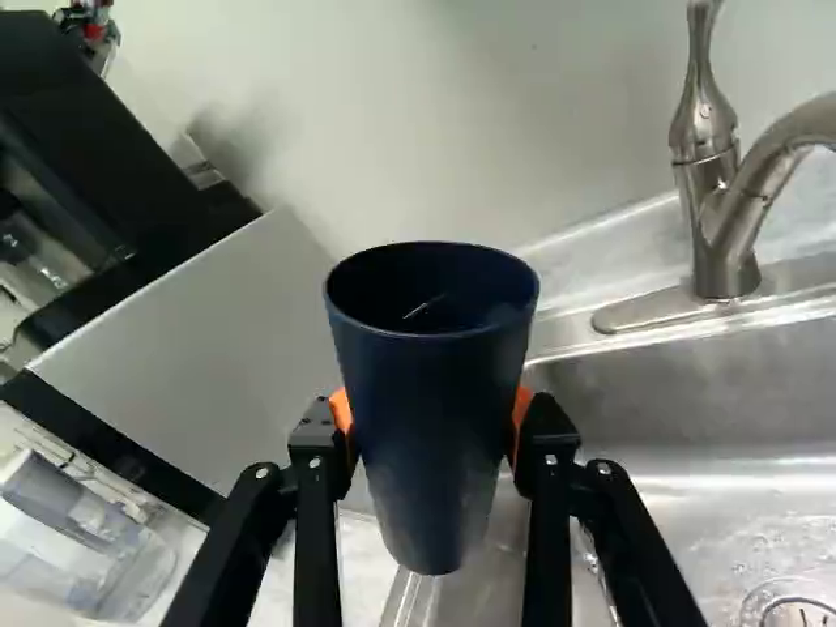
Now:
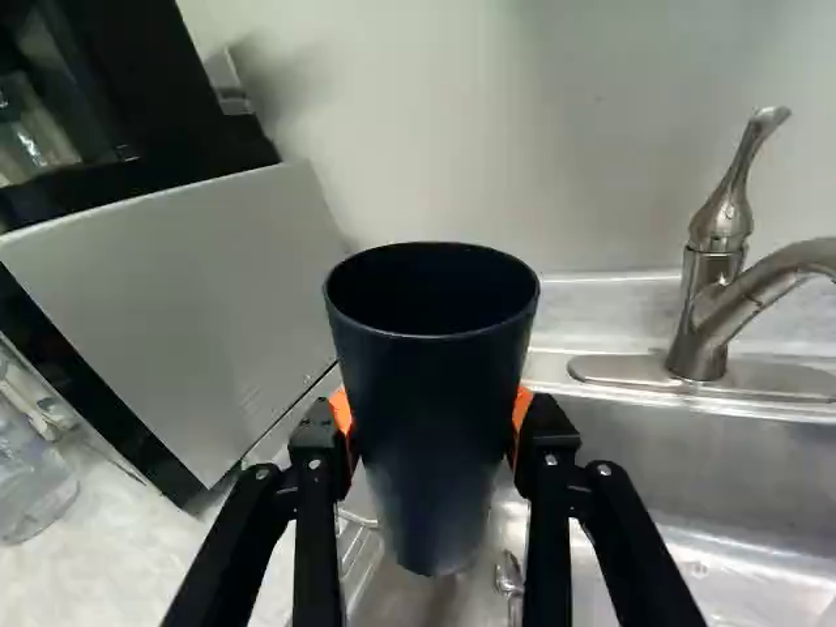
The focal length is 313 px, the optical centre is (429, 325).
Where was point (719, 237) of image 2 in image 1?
[703, 140]
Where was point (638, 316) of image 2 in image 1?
[652, 249]
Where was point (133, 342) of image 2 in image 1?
[176, 416]
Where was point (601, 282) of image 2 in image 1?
[601, 228]
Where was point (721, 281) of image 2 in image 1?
[721, 186]
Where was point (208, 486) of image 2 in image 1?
hidden
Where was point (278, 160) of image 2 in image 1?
[260, 212]
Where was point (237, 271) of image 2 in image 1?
[249, 326]
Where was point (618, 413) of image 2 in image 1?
[656, 356]
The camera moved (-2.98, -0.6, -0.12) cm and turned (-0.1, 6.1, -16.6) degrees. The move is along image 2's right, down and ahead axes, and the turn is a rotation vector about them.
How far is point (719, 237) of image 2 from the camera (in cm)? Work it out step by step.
Match in image 1: (703, 140)
Lens distortion: small
With the camera's turn undone = (703, 140) rotated by (0.1, -6.1, 16.6) degrees = (686, 229)
Shift in x = 686 - 719 = -33 px
Pixels from centre = 686 - 429 = 257 px
Depth = (focal length × move right - pixels from centre × move ahead) / shift = (313 × (-2.98) - 257 × (-0.12)) / (-33) = (-932.74 - (-30.84)) / (-33) = -901.9 / (-33) = 27.3 cm
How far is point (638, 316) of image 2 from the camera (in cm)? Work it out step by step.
Match in image 1: (652, 249)
Lens distortion: small
With the camera's turn undone = (652, 249) rotated by (0.1, -6.1, 16.6) degrees = (617, 311)
Shift in x = 617 - 638 = -21 px
Pixels from centre = 617 - 429 = 188 px
Depth = (focal length × move right - pixels from centre × move ahead) / shift = (313 × (-2.98) - 188 × (-0.12)) / (-21) = (-932.74 - (-22.56)) / (-21) = -910.18 / (-21) = 43.3 cm
